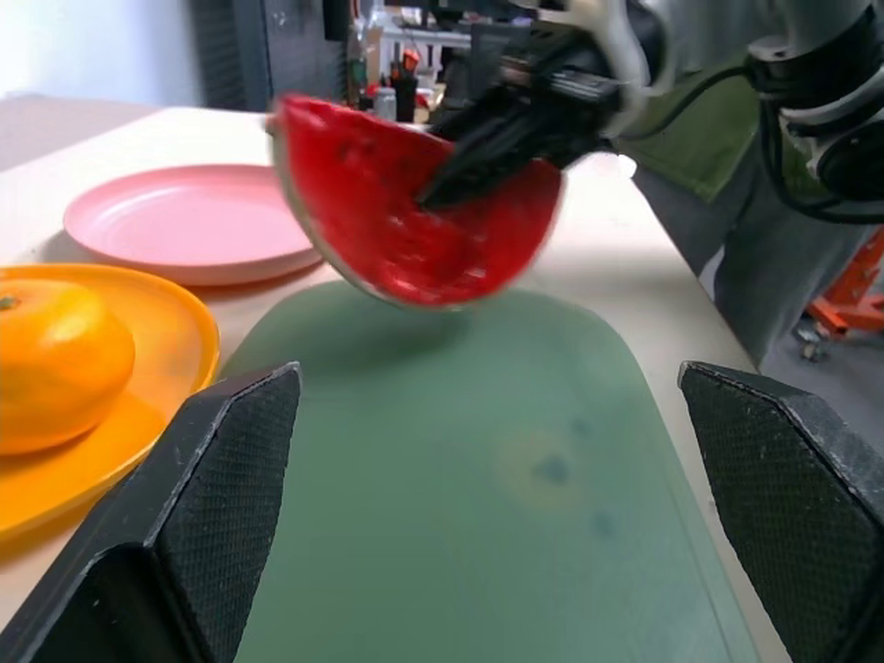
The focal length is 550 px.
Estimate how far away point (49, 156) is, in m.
0.539
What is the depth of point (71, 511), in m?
0.190
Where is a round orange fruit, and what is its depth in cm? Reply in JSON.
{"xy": [65, 346], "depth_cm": 20.2}
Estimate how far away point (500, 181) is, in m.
0.261
